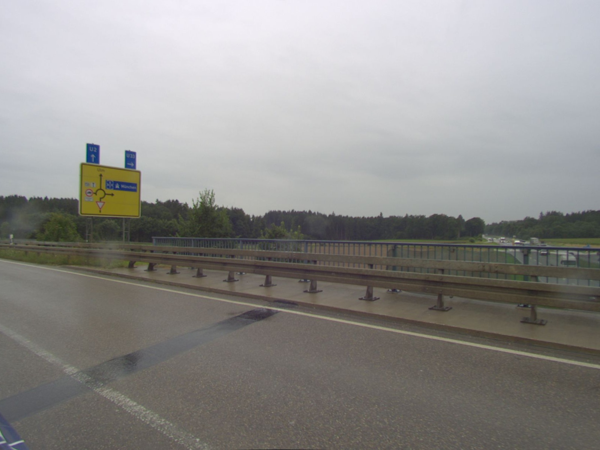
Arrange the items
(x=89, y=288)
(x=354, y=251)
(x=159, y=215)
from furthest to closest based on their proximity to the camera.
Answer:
(x=159, y=215) > (x=89, y=288) > (x=354, y=251)

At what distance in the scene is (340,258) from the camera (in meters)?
7.57

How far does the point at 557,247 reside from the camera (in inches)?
244

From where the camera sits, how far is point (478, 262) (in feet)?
19.8

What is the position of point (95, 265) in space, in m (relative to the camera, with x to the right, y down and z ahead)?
(-8.03, 1.54, 14.29)

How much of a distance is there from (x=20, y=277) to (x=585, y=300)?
15301 millimetres

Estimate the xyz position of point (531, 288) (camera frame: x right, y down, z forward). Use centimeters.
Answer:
(324, 87, 540)

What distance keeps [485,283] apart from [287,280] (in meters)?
5.01

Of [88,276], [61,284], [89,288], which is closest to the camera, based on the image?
[89,288]

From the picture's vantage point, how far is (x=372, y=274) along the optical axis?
6.87 meters

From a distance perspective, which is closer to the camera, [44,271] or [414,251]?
[414,251]

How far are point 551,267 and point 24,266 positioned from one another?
64.0ft

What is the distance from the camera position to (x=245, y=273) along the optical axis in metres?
8.82

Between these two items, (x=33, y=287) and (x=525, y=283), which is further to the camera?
(x=33, y=287)

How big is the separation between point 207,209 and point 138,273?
502 inches

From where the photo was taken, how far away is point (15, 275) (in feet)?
41.7

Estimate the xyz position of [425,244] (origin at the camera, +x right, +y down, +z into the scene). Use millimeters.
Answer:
(2444, 378, 7479)

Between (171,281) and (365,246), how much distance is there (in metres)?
5.28

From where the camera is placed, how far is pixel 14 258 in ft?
62.5

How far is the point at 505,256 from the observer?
21.7 feet

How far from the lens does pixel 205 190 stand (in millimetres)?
24200

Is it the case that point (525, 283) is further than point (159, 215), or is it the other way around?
point (159, 215)

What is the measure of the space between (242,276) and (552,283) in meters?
7.46
